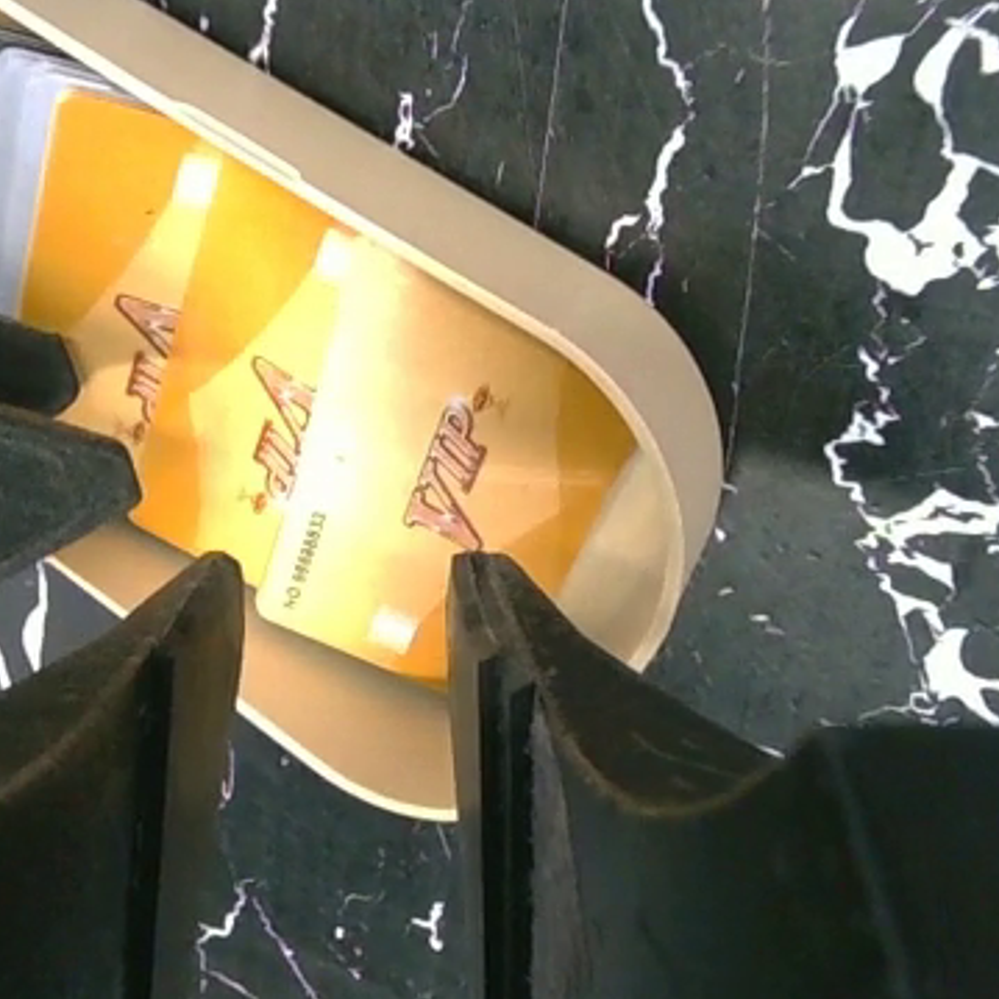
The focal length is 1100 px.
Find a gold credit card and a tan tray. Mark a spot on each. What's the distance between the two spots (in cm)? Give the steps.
Gold credit card: at (460, 438), depth: about 19.6 cm
Tan tray: at (365, 727), depth: about 21.4 cm
Gap across the image: about 5.9 cm
Depth gap = 21.4 - 19.6 = 1.8 cm
Straight-line distance = sqrt(gap across the image^2 + depth gap^2) = sqrt(5.9^2 + 1.8^2) = 6.2 cm
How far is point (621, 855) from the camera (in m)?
0.049
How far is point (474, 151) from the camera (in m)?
0.198
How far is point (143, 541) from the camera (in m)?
0.232
